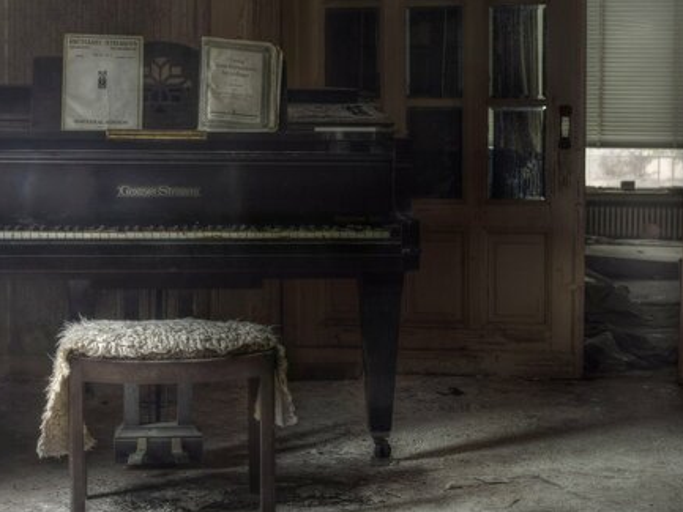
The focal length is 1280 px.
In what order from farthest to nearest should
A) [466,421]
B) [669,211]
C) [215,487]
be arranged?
[669,211] → [466,421] → [215,487]

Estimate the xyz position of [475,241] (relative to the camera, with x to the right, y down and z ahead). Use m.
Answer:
(0.57, -0.06, 5.47)

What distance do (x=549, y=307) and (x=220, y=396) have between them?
1454 mm

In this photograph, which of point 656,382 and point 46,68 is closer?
point 46,68

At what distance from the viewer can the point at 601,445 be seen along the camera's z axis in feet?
14.4

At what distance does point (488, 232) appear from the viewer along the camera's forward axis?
546 centimetres

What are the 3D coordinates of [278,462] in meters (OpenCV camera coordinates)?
(-0.20, 0.66, 4.10)

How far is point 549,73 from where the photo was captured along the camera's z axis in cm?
534

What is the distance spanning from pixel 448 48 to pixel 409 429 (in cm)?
174

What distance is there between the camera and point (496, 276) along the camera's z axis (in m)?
5.48

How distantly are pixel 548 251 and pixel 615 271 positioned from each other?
3871 mm

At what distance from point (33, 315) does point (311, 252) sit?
2.10 meters

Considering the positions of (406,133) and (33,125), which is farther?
(406,133)

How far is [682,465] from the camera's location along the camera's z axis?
410 cm

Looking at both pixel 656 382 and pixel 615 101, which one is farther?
pixel 615 101

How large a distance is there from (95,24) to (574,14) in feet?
6.58

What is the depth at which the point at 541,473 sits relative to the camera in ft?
13.1

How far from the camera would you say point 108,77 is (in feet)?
13.1

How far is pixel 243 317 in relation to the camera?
17.6 ft

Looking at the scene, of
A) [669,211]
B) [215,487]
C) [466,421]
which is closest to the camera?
[215,487]

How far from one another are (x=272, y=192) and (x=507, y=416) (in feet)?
4.67

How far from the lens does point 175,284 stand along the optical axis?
3.85 meters

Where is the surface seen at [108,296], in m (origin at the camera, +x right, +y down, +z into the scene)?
(-0.99, 0.17, 5.44)
